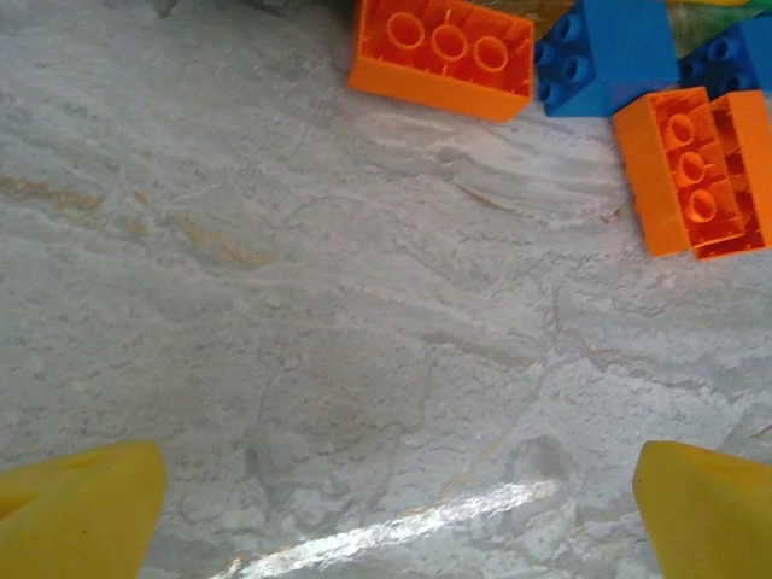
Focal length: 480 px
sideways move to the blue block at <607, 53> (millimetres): 75 to the right
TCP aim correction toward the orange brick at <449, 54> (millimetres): 17 to the right; 75 up
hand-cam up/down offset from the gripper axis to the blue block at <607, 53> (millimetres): 76 up
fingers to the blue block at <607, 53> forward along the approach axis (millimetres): 121
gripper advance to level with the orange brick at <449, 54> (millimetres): 116
